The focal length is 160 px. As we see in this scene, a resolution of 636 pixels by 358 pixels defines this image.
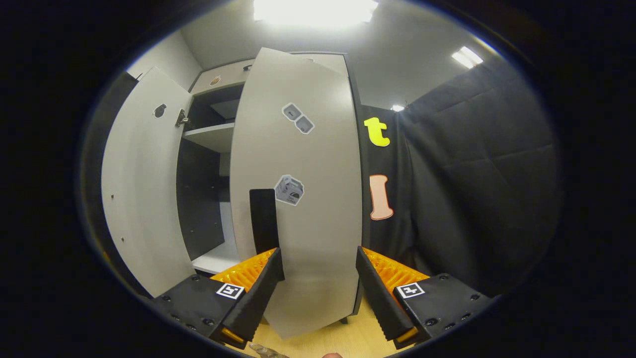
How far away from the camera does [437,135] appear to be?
0.737m

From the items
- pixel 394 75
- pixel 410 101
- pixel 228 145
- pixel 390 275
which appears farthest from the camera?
pixel 394 75

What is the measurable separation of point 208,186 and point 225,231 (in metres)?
0.243

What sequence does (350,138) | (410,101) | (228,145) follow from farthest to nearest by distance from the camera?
(410,101) → (228,145) → (350,138)

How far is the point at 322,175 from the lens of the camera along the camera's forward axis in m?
0.300

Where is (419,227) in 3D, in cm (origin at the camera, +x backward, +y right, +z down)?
(-87.0, 68.0, 34.0)

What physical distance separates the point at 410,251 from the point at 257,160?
1.153 meters

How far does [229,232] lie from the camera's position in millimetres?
588

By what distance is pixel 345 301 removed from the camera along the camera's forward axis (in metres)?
0.302

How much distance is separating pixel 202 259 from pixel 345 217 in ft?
1.615

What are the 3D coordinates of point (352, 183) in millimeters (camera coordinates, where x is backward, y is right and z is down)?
(-314, 70, 1)

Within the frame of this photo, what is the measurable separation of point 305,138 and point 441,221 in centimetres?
93.2

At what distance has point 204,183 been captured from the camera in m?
0.485

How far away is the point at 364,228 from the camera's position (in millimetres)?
315

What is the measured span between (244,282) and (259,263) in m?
0.035

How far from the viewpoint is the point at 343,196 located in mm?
308

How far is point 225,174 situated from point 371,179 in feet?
2.626

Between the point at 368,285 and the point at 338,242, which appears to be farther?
the point at 338,242

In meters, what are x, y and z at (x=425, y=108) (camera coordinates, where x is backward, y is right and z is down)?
(-0.786, 0.737, -0.574)

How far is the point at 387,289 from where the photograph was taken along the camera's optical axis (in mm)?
70

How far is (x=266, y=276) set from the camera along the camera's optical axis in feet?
0.328

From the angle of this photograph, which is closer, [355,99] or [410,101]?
[355,99]

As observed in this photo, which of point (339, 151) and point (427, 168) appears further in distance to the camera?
point (427, 168)
